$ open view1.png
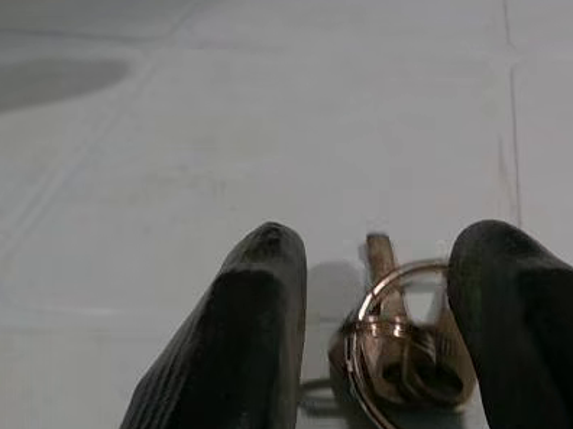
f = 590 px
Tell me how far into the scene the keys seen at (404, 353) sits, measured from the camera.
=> 10.8 cm
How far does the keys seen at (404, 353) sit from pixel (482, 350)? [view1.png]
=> 2.3 cm
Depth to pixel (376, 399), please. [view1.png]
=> 10.5 cm
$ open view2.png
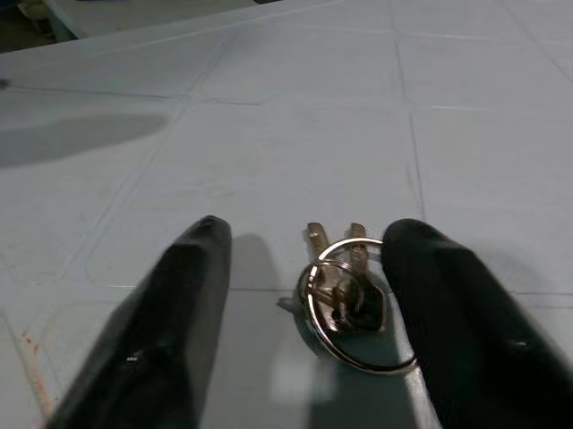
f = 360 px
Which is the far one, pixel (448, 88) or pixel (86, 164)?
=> pixel (448, 88)
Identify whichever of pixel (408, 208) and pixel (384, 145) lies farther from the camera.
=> pixel (384, 145)
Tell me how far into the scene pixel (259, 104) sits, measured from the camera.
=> 17.9 cm
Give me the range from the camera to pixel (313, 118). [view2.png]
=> 17.2 cm
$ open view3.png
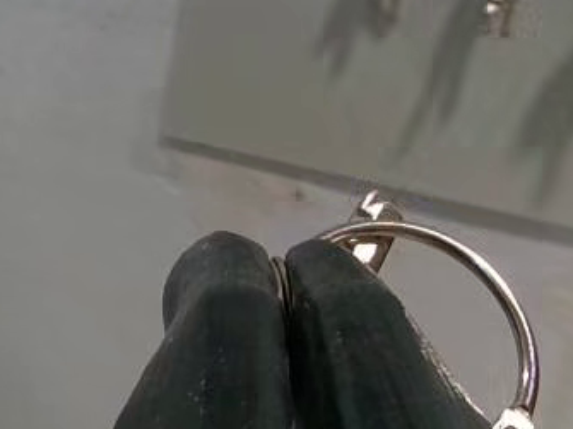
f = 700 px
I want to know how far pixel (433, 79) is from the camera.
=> 38.1 cm
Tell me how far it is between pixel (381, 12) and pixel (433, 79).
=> 4.5 cm
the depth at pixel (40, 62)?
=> 43.7 cm
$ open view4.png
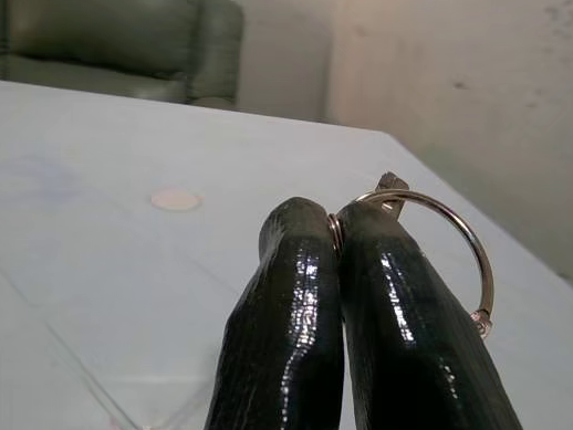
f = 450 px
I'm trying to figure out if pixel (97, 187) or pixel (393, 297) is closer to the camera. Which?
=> pixel (393, 297)
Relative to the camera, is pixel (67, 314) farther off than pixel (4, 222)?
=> no
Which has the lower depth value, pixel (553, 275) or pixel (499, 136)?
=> pixel (553, 275)
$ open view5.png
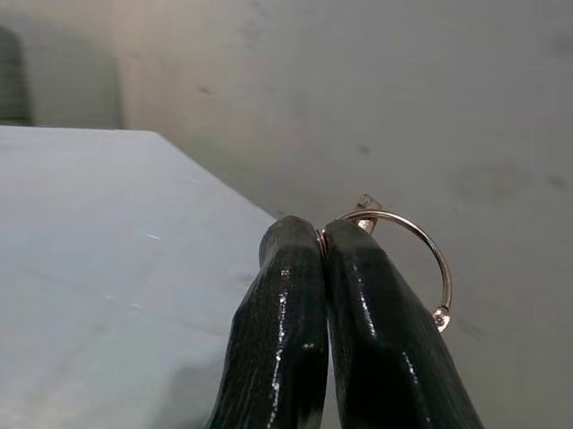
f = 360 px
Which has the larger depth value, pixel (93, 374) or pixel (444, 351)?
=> pixel (93, 374)
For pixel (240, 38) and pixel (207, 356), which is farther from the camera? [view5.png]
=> pixel (240, 38)
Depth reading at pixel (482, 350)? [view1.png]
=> 8.7 cm
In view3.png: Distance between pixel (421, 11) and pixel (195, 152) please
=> 15.3 cm
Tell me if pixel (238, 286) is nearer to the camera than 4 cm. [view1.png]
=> no
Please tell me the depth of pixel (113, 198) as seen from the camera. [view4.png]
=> 41.4 cm
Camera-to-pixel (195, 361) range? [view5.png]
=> 24.0 cm
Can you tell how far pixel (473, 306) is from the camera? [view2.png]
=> 6.4 cm
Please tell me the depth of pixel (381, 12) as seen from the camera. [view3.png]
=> 37.7 cm
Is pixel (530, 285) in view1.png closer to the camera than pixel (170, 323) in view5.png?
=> yes
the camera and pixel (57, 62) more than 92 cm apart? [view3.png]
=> no
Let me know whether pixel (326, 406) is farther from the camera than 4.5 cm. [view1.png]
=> yes
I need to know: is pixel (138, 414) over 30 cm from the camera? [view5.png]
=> no
